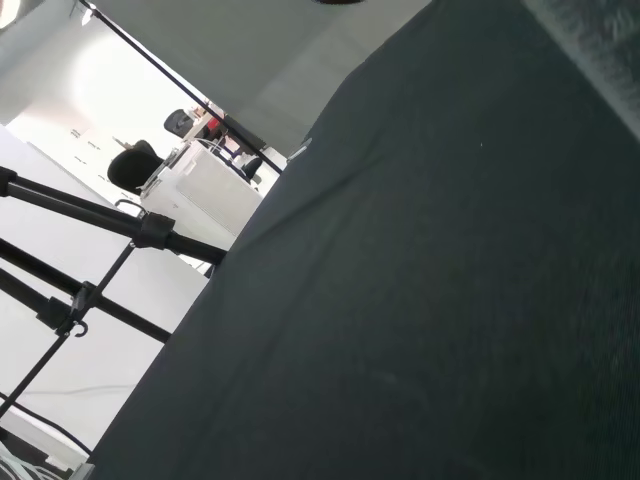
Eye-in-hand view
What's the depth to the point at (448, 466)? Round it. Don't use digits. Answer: Nineteen centimetres
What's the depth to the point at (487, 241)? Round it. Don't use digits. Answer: Twenty-seven centimetres
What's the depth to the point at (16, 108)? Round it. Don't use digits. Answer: Seven hundred sixty-two centimetres
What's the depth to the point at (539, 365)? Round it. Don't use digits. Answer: Nineteen centimetres
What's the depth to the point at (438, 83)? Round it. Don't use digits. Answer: Forty-nine centimetres
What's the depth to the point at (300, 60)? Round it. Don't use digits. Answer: One hundred sixty-four centimetres
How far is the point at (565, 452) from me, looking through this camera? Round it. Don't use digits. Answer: Sixteen centimetres
